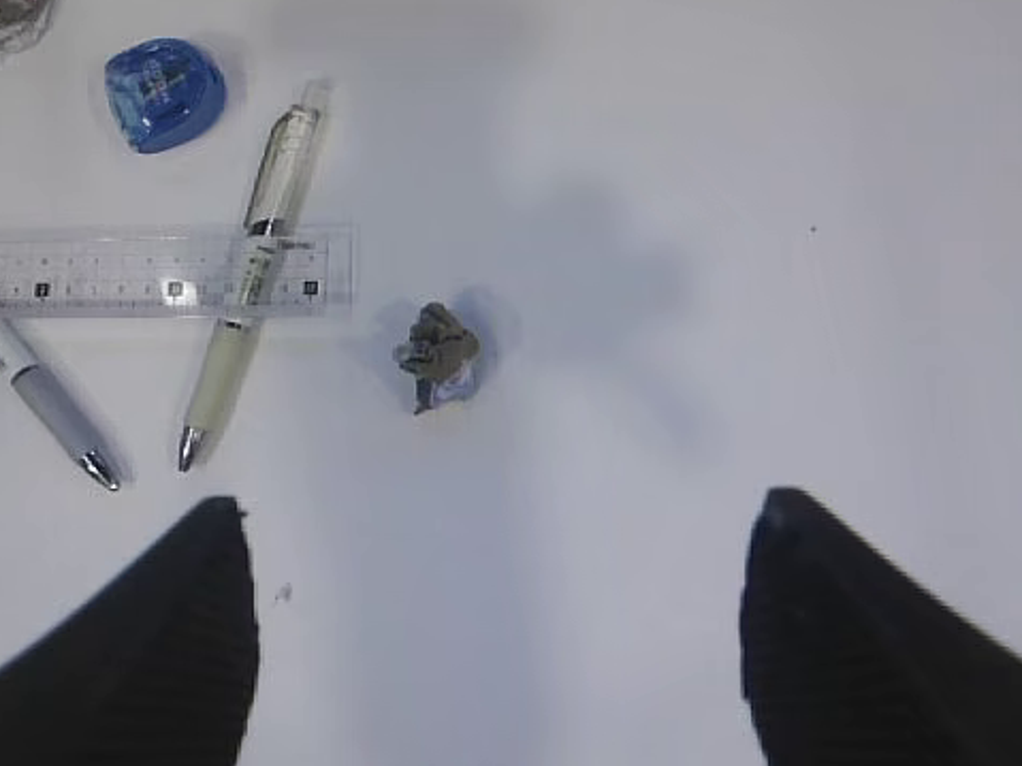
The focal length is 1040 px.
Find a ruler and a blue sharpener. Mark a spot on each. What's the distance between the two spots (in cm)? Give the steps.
Ruler: at (43, 274), depth ≈ 39.3 cm
Blue sharpener: at (167, 92), depth ≈ 38.3 cm
Difference across the image ≈ 8.2 cm
Depth difference = 39.3 - 38.3 = 1.0 cm
Distance = √(difference across the image² + depth difference²) = √(8.2² + 1.0²) = 8.3 cm
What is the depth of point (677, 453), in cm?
35.8
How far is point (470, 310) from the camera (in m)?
0.374
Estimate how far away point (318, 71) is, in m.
0.395
